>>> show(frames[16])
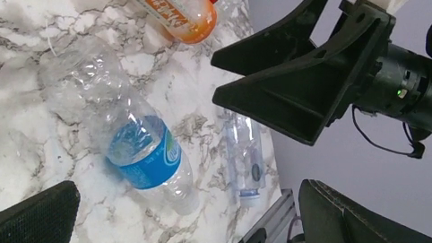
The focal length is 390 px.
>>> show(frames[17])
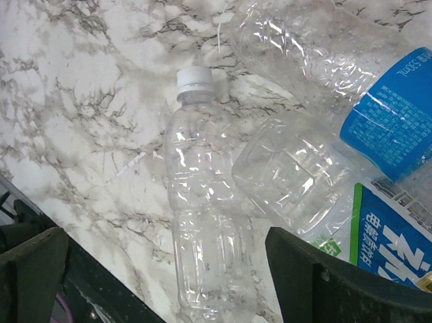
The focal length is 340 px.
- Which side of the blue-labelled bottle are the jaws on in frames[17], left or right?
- left
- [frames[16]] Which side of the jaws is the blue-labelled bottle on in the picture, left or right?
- left
